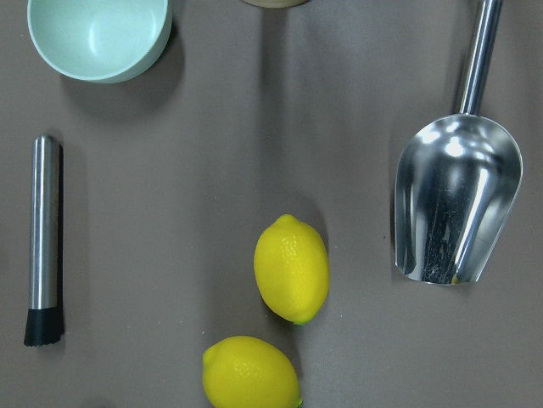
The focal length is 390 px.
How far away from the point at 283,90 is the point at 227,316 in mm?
226

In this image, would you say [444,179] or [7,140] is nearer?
[444,179]

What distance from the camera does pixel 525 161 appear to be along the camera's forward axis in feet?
1.15

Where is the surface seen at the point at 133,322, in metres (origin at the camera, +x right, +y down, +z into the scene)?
(-0.139, 0.120, 0.394)

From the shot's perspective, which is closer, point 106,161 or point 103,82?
point 103,82

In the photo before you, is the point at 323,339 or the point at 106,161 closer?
the point at 323,339

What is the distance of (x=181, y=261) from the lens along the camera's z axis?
389mm

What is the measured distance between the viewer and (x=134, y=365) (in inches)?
15.43

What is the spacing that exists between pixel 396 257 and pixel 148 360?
0.26 meters

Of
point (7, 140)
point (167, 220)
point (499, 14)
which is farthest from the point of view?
point (7, 140)

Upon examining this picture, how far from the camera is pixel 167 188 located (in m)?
0.39

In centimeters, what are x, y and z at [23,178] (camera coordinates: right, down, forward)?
(-26.4, -2.6, 41.4)

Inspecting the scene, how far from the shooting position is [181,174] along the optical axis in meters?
0.39

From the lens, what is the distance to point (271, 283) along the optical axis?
0.32m

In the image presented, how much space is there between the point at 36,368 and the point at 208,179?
0.27m

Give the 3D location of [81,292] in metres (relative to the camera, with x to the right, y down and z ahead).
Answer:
(-0.195, 0.092, 0.401)

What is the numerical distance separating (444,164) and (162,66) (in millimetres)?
285

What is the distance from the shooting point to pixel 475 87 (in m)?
0.32

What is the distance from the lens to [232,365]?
1.062 ft

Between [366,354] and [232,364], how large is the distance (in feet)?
0.42

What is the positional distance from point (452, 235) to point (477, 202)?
3.3 cm

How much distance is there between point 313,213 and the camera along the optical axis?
375 millimetres

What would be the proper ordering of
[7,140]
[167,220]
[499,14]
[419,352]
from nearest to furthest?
[499,14] < [419,352] < [167,220] < [7,140]
